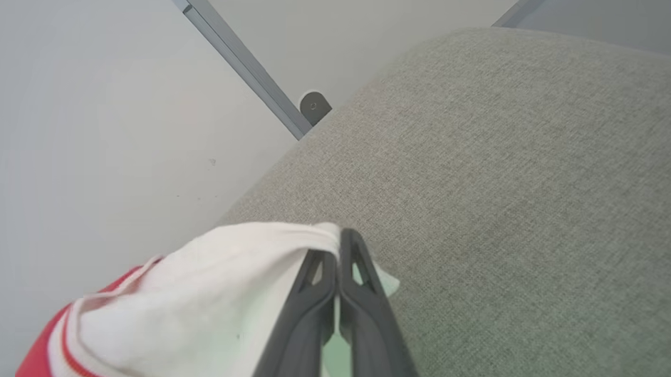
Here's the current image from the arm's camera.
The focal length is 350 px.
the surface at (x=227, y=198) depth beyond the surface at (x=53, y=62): 0.139 m.
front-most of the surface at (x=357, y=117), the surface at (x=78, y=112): The surface at (x=357, y=117).
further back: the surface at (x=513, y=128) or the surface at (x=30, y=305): The surface at (x=30, y=305).
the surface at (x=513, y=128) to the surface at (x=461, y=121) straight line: 0.032 m.
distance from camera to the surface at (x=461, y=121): 0.216 m.
